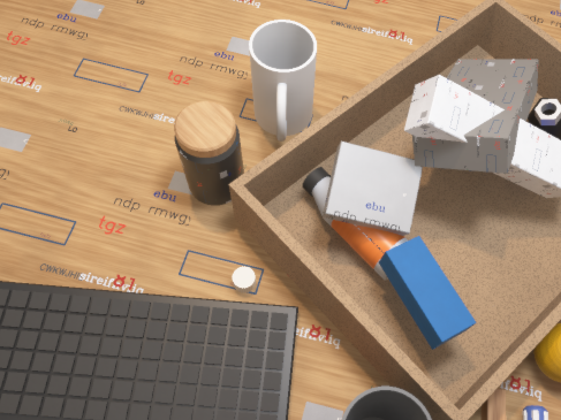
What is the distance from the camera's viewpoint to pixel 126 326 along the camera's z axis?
22.20 inches

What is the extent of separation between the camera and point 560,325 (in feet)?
1.73

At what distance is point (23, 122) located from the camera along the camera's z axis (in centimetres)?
68.6

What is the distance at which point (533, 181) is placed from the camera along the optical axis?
56.0 cm

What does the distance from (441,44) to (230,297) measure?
0.37 metres

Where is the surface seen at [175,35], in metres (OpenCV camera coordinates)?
(-0.128, -0.217, 0.744)

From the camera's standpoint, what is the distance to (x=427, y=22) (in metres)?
0.76

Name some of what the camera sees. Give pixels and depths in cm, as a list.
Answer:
- jar [209, 151]: 54.0 cm
- block [494, 410]: 51.5 cm

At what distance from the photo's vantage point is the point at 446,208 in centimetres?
62.9

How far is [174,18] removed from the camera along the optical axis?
0.76 meters

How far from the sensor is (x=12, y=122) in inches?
27.00

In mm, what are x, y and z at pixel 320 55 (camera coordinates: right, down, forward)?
(52, -193, 730)
